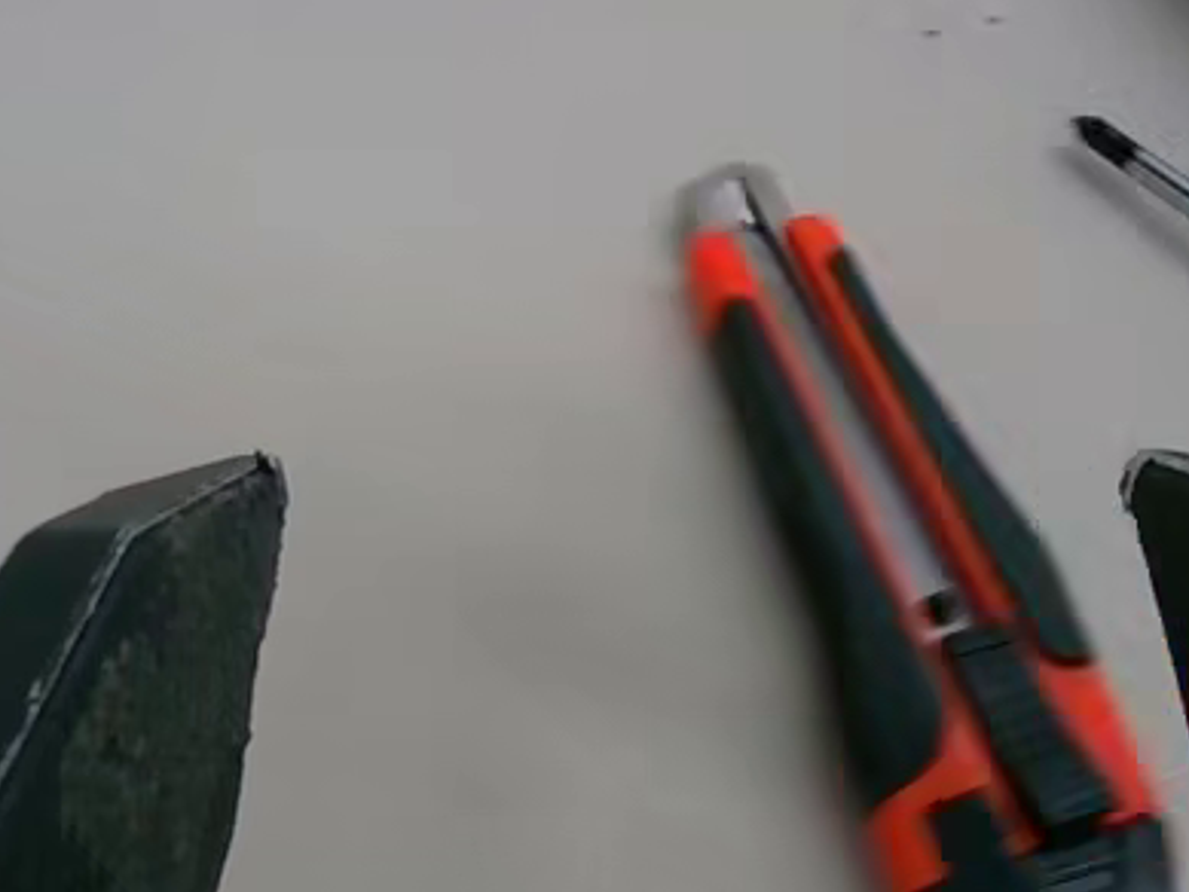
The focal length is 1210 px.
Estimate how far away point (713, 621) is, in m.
0.18
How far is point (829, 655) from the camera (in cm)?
18.1
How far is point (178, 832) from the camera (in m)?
0.07
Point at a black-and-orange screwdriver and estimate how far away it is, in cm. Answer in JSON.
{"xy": [1010, 811], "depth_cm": 15.6}
